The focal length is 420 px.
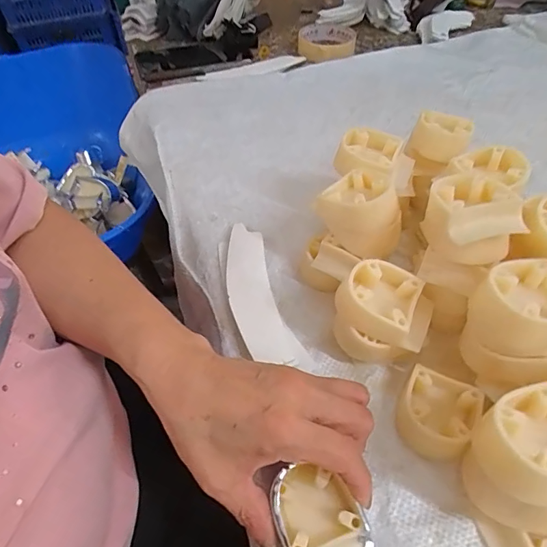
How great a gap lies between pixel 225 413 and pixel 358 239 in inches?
6.22

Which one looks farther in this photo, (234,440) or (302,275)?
(302,275)

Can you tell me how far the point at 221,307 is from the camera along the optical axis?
338 millimetres

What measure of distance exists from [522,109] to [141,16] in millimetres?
563

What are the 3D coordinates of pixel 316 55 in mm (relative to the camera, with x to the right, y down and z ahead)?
(62, -314, 608)

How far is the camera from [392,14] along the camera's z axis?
25.84 inches

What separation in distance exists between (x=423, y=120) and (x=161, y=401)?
0.306 metres

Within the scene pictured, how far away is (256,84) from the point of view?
561 millimetres

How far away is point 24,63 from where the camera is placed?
0.810 m

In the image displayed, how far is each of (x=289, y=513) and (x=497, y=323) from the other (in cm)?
15.8

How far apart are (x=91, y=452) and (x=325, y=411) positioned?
0.149 meters

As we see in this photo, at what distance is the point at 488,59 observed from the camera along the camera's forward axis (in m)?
0.592

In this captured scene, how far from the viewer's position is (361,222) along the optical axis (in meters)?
0.297

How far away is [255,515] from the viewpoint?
0.227 metres

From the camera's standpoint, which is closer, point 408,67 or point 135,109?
point 135,109

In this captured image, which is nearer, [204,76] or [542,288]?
[542,288]

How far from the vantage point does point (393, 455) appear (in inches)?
10.32

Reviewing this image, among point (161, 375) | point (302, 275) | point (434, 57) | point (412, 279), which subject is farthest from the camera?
point (434, 57)

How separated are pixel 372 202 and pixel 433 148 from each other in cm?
11.5

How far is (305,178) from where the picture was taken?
0.440 m

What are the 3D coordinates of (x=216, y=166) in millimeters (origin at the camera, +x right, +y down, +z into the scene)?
(-60, -113, 445)

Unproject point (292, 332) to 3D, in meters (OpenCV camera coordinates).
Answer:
(0.015, 0.045, 0.321)

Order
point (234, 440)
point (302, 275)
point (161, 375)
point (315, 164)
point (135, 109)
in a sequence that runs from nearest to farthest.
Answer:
1. point (234, 440)
2. point (161, 375)
3. point (302, 275)
4. point (315, 164)
5. point (135, 109)
